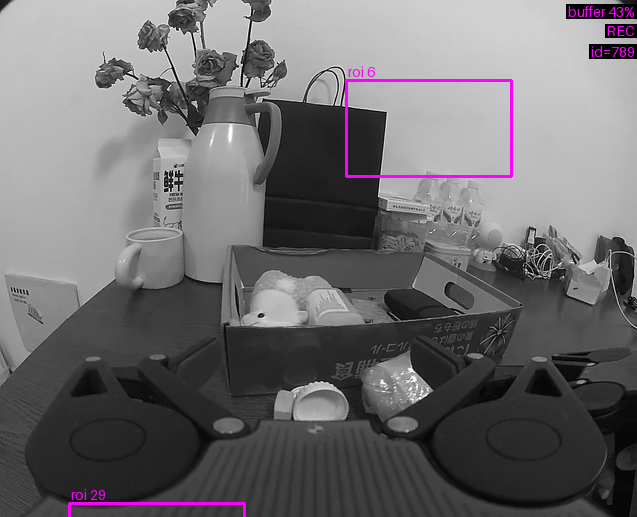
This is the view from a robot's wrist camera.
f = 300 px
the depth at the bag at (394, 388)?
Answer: 0.187 meters
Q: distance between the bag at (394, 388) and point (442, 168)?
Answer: 0.659 meters
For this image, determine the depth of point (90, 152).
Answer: 0.580 meters
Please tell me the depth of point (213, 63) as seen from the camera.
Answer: 0.382 meters
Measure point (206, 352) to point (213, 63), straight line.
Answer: 0.468 meters
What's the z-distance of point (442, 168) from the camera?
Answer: 0.687 meters
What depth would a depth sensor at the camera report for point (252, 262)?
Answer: 0.420 meters
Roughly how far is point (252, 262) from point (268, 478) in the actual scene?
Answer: 0.389 meters
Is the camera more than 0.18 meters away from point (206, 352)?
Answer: no
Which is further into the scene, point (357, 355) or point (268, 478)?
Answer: point (357, 355)
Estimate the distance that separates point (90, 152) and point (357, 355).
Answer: 0.815 meters
